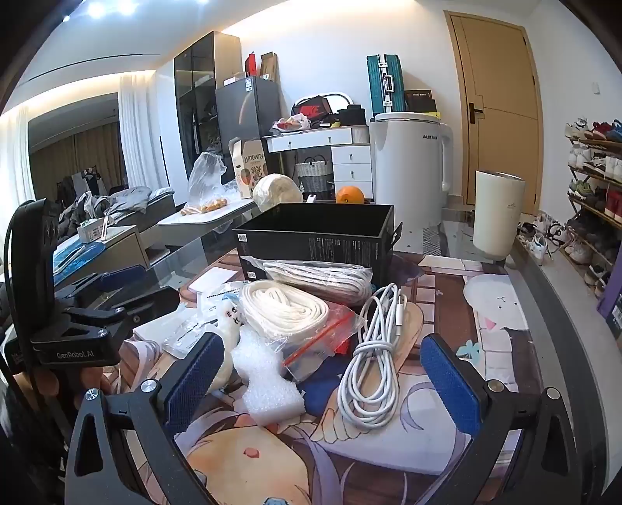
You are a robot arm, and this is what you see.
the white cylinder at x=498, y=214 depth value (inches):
10
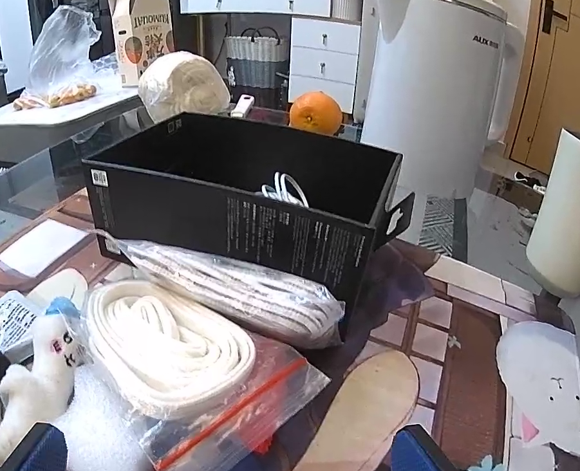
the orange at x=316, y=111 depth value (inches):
18
